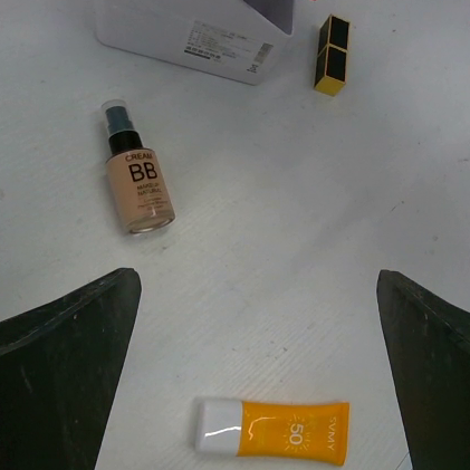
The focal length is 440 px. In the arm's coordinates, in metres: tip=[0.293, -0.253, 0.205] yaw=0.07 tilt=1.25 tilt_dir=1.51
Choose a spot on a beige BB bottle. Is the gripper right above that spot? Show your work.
Beige BB bottle: pixel (137, 182)
Where the gripper would land: (168, 333)
Gap right in the image ≈ -0.034 m
Gap up in the image ≈ 0.096 m
Image right, in the arm's axes = (cos(yaw), sin(yaw)) = (cos(0.07), sin(0.07)) = (0.998, 0.070)
Image up, in the arm's axes = (-sin(yaw), cos(yaw)) = (-0.070, 0.998)
Move = gap right * image right + gap up * image up = -0.034 * (0.998, 0.070) + 0.096 * (-0.070, 0.998) = (-0.041, 0.093) m
Goal = tip + move = (0.293, -0.253) + (-0.041, 0.093) = (0.252, -0.160) m
Distance to move = sqrt((-0.041)^2 + 0.093^2) = 0.102 m
Lined up (within 0.02 m)? 0.102 >= 0.02, so no
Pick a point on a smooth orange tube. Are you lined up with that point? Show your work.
Smooth orange tube: pixel (275, 433)
Where the gripper would land: (168, 333)
Gap right in the image ≈ 0.077 m
Gap up in the image ≈ -0.066 m
Image right, in the arm's axes = (cos(yaw), sin(yaw)) = (cos(0.07), sin(0.07)) = (0.998, 0.070)
Image up, in the arm's axes = (-sin(yaw), cos(yaw)) = (-0.070, 0.998)
Move = gap right * image right + gap up * image up = 0.077 * (0.998, 0.070) + (-0.066) * (-0.070, 0.998) = (0.081, -0.060) m
Goal = tip + move = (0.293, -0.253) + (0.081, -0.060) = (0.374, -0.313) m
Distance to move = sqrt(0.081^2 + (-0.060)^2) = 0.101 m
Lined up (within 0.02 m)? 0.101 >= 0.02, so no
